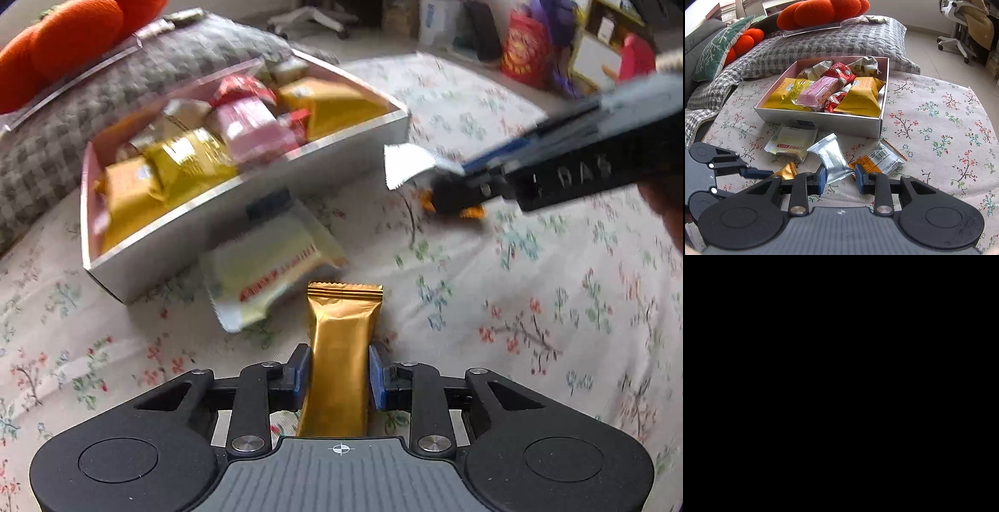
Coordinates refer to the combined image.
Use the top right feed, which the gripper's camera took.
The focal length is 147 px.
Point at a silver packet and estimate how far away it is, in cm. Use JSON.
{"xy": [832, 158], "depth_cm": 13.6}
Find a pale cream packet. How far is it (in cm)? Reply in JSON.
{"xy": [792, 143], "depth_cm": 23.6}
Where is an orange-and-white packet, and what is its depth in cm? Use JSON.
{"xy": [879, 159], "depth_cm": 19.4}
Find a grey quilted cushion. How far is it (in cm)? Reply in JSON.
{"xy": [822, 45], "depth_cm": 35.4}
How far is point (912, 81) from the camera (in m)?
0.303
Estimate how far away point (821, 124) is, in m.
0.237
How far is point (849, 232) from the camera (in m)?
0.044
